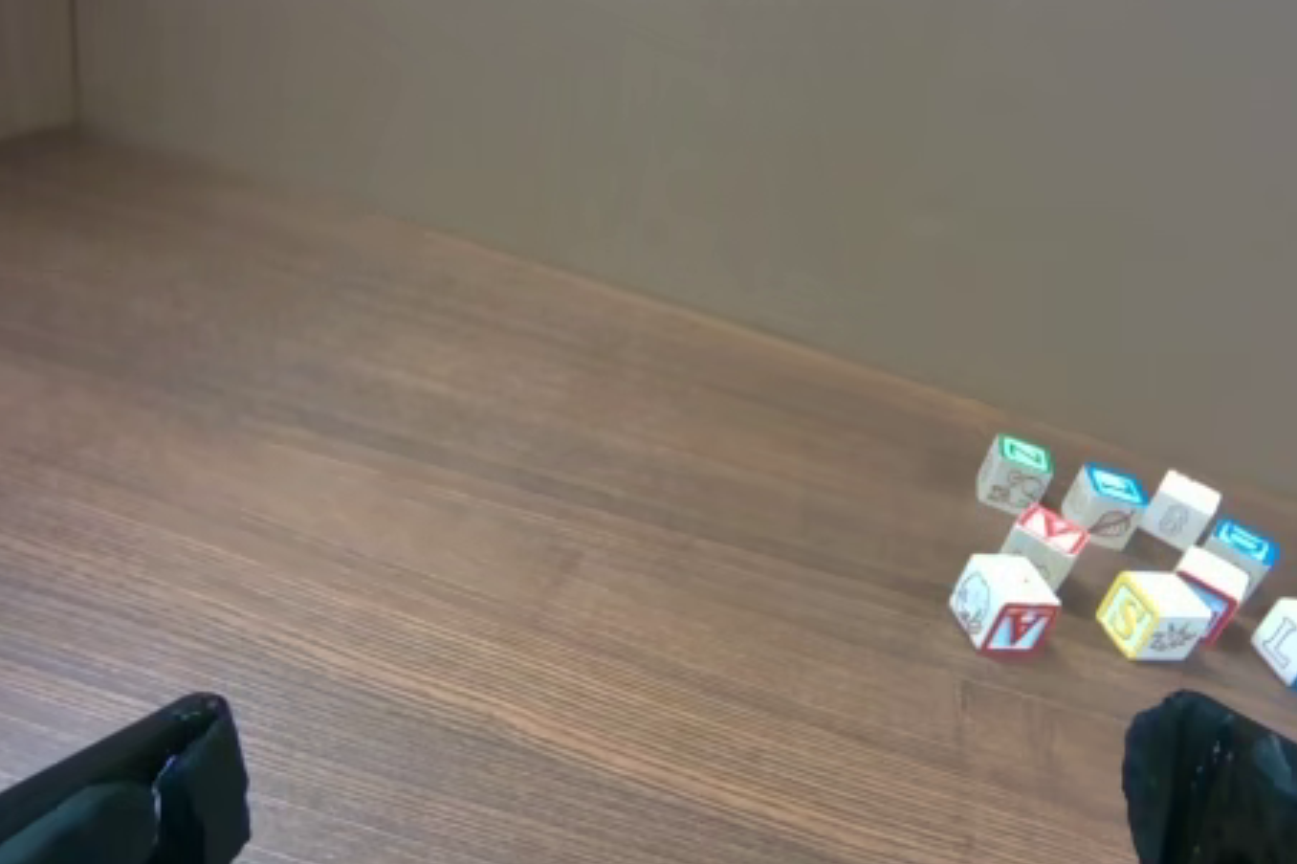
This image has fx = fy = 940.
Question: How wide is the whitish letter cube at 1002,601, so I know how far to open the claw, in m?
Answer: Probably around 0.043m.

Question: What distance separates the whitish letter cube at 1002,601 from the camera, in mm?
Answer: Maybe 384mm.

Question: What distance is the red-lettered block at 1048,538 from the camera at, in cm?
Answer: Around 43.3cm.

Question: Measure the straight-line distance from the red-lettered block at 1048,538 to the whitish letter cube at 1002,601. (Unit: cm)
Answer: Best guess: 6.4cm.

